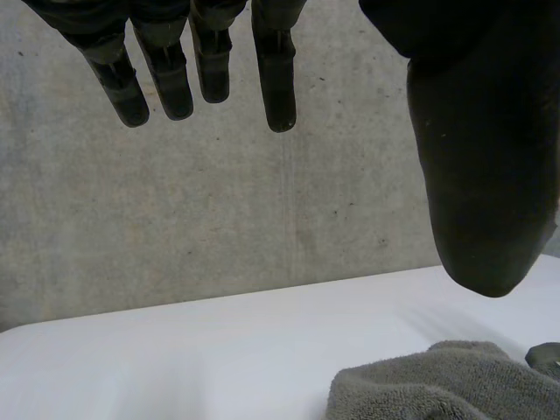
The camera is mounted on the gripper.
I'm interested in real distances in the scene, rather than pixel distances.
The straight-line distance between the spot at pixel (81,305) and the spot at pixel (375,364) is 0.556 m.
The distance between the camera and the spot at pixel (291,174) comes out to 0.693 m.
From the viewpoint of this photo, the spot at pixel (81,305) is 0.641 m away.
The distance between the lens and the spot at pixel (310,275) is 0.742 m.
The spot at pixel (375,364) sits 0.346 m from the camera.
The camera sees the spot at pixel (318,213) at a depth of 0.722 m.
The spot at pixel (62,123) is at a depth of 0.582 m.
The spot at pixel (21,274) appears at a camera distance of 0.608 m.
